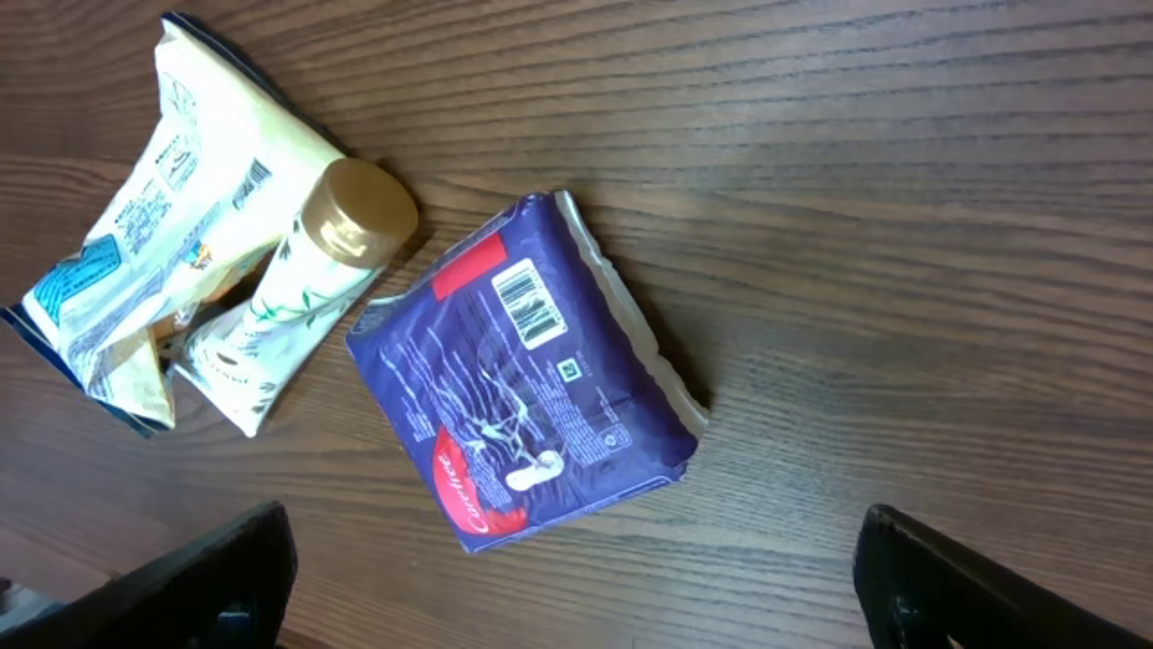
Input: What would you say the width of the purple pack is, in mm? Number only.
Output: 125
Input: Identify the one closer to the camera: the packet seen at x=235, y=161 or the purple pack.
Output: purple pack
